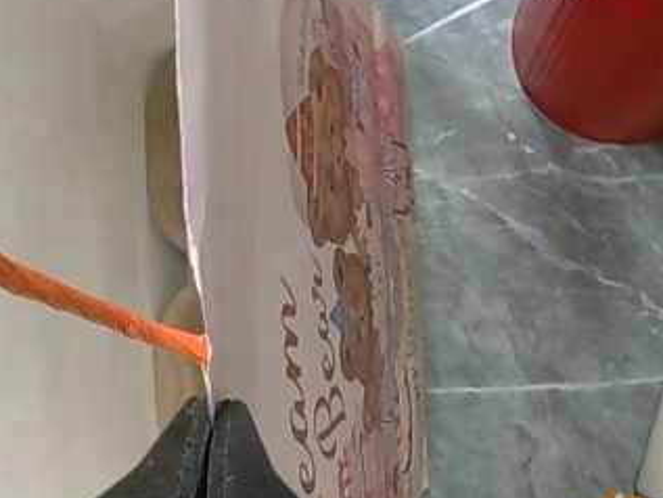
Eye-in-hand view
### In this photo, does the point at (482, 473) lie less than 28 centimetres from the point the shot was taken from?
No

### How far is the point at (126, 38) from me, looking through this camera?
36.1 centimetres

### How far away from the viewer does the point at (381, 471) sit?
27.2 centimetres

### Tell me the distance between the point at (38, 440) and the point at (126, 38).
17.8 centimetres

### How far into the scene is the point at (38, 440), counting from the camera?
28.7 centimetres

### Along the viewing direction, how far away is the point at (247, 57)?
16.7 centimetres

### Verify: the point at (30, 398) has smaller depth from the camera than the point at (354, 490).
No

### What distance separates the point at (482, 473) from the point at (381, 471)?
14.8 centimetres

